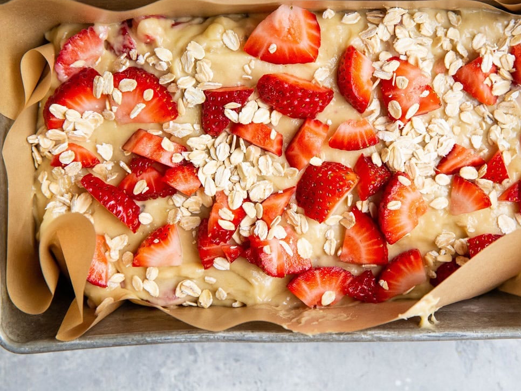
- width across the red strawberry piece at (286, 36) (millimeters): 31
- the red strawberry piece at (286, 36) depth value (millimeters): 322
